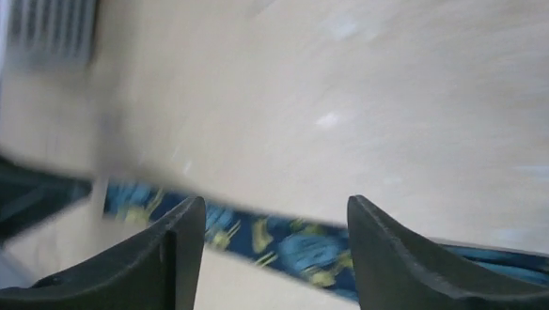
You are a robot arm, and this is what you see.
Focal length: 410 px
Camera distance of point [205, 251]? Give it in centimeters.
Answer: around 35.3 cm
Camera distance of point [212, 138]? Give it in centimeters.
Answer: around 34.6 cm
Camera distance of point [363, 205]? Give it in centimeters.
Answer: around 12.8 cm
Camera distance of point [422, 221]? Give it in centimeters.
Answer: around 23.6 cm
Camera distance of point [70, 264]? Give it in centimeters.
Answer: around 50.8 cm
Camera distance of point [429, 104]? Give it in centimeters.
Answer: around 23.5 cm
